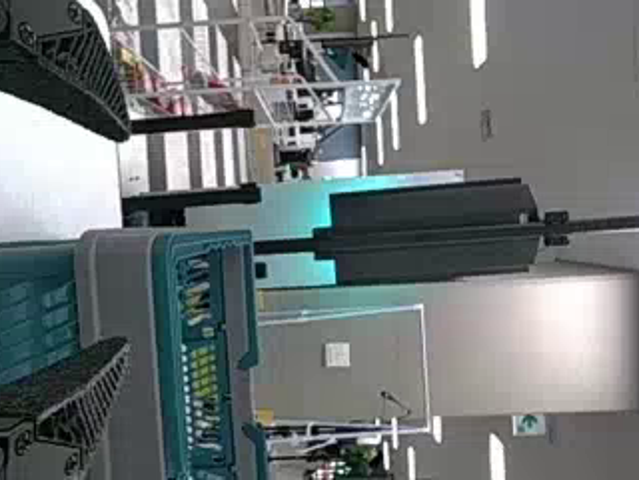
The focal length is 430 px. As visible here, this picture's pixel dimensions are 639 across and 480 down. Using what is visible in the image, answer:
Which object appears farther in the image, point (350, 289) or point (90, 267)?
point (350, 289)

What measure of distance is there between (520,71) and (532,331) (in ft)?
7.435

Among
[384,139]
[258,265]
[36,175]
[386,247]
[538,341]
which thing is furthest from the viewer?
[384,139]

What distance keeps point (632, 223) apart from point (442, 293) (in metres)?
0.940

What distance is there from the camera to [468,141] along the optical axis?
454.0cm

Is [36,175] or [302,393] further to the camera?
[302,393]

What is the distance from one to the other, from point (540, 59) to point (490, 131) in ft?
3.071

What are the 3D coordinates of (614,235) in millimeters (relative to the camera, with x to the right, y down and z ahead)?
(1618, -28, 2456)

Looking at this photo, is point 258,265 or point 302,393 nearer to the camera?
point 258,265

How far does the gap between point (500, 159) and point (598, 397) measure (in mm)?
2248

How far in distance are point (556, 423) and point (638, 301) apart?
4.417ft

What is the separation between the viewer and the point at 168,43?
3322 mm

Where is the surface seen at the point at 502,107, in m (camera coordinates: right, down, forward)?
(1.586, -1.160, 3.842)

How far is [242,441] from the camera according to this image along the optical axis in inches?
22.12

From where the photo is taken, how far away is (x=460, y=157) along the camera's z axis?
15.334 feet

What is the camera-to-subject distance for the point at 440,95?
5285mm

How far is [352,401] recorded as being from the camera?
2.296m

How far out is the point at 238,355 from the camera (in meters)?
0.557

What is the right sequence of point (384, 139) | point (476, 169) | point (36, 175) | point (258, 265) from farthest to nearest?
point (384, 139) > point (476, 169) > point (258, 265) > point (36, 175)

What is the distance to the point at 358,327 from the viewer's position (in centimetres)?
228.7

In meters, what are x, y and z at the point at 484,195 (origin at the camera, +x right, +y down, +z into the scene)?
(0.585, -0.161, 1.576)

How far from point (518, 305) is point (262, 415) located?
144.0cm

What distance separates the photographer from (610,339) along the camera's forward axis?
2243 millimetres
